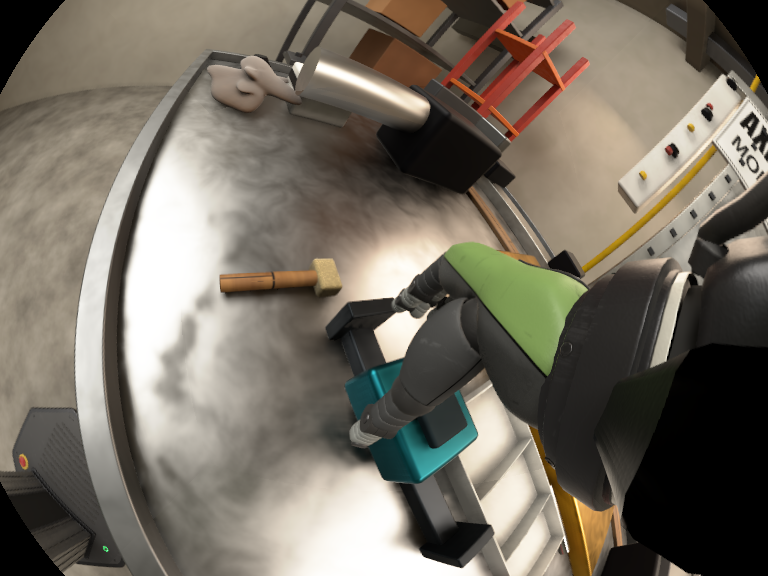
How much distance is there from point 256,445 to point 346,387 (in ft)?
0.28

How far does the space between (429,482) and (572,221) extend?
6.599 ft

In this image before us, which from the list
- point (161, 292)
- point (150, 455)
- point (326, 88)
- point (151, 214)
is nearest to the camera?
point (150, 455)

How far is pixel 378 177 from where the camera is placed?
18.71 inches

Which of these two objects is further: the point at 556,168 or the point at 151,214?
the point at 556,168

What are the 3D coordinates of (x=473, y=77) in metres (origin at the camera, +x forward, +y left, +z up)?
(1.934, -0.921, 2.165)

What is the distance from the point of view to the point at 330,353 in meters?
0.23

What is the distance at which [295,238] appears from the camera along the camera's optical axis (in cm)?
28.3

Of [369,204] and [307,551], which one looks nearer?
[307,551]

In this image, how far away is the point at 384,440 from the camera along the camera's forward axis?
0.16m

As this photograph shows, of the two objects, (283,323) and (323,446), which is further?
(283,323)

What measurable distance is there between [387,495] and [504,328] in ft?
0.69

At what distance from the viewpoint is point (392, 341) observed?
0.28m

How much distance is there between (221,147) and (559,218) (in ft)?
6.76

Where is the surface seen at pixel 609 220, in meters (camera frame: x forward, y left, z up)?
(1.290, -1.585, 0.474)

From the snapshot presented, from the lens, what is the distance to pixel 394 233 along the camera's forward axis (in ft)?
1.30

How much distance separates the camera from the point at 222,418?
0.15 metres

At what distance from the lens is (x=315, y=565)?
4.43 inches

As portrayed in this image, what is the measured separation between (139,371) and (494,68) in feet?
7.48

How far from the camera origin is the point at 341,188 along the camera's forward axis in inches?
15.21

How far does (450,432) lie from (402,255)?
0.866 feet

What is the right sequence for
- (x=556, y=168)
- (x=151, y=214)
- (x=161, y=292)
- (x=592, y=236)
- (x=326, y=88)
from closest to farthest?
(x=161, y=292)
(x=151, y=214)
(x=326, y=88)
(x=592, y=236)
(x=556, y=168)

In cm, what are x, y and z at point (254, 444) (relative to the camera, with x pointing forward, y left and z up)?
(15.3, 9.7, -11.8)
